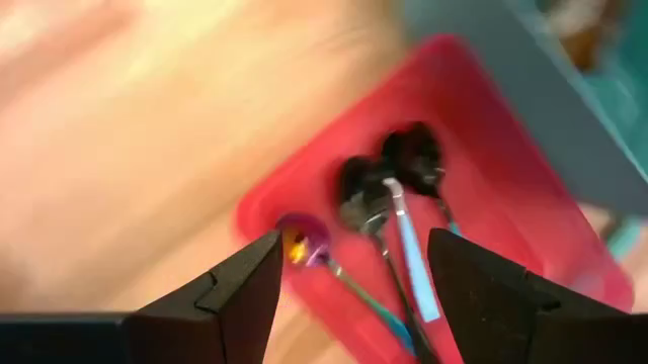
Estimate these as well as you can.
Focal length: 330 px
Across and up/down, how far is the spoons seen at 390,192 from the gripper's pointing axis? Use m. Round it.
You'd move 0.04 m right and 0.03 m down.
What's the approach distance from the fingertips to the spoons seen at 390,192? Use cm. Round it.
Roughly 13 cm ahead of the tips.
